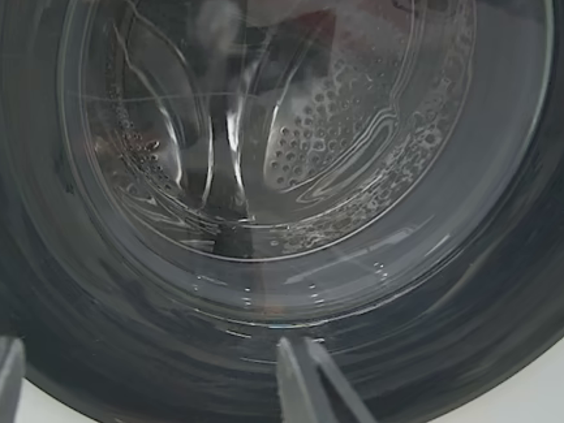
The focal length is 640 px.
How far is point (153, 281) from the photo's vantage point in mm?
414

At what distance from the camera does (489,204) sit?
1.556ft

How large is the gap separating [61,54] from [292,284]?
0.212m

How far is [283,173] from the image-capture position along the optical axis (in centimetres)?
45.5

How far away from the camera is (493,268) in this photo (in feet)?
1.546

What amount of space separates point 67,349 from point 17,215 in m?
0.094

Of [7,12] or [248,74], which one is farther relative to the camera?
[248,74]

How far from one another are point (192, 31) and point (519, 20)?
0.192 m

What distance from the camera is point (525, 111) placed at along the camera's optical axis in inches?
17.96

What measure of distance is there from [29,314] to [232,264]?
0.141m

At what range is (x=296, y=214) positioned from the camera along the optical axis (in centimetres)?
46.1

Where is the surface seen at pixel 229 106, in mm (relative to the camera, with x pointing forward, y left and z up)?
(431, 35, 66)

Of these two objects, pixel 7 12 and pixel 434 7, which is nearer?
pixel 7 12

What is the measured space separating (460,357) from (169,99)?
26.4 centimetres

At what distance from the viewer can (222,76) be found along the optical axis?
42.2 centimetres

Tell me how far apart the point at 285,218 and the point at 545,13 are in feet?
0.614

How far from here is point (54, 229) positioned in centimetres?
37.5

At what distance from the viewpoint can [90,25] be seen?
13.98 inches

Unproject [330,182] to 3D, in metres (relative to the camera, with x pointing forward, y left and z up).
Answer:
(0.468, -0.031, 0.018)

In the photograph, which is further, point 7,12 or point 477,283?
point 477,283

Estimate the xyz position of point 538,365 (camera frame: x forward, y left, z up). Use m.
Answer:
(0.508, -0.188, -0.116)
